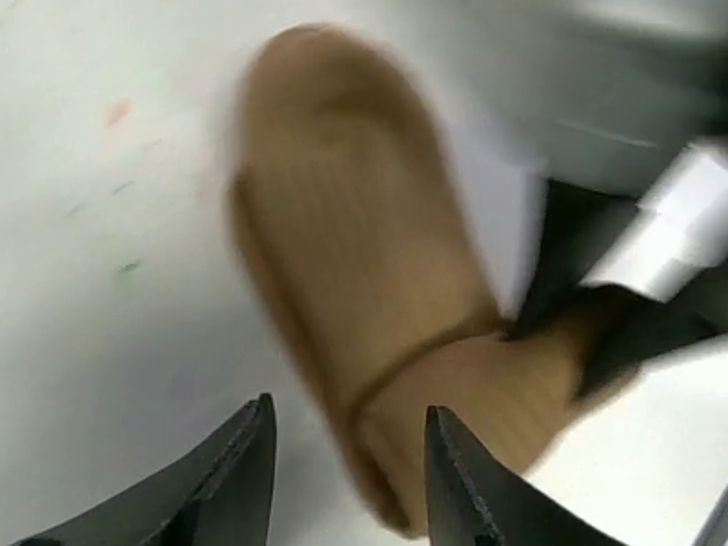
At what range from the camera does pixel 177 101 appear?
190mm

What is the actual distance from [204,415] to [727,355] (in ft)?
0.85

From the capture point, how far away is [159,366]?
0.17 meters

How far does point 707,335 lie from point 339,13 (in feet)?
0.48

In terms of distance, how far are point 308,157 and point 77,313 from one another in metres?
0.07

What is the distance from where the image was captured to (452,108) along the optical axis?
0.25 meters

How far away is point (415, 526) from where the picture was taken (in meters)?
0.19

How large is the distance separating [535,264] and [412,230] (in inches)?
1.52

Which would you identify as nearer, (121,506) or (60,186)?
(121,506)

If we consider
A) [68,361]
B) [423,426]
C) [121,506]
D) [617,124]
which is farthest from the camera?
[423,426]

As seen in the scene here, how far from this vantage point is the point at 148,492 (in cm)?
9.3

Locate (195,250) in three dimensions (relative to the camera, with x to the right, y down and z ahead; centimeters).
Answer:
(-4.3, -0.6, 18.5)

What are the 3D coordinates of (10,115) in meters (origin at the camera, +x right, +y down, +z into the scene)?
(-0.080, -0.035, 0.166)

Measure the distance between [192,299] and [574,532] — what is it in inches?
4.94

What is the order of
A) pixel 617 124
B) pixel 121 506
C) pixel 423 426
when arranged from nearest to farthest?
pixel 617 124 < pixel 121 506 < pixel 423 426

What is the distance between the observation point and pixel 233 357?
7.33 inches

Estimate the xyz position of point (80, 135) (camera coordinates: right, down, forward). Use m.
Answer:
(-0.068, -0.033, 0.174)

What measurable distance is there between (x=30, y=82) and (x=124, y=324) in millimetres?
60

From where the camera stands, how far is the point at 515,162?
263 millimetres

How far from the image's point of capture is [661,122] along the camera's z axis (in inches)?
2.53

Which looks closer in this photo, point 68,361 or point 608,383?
point 68,361

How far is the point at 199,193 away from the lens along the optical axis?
0.620 feet

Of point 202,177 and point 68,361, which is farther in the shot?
point 202,177
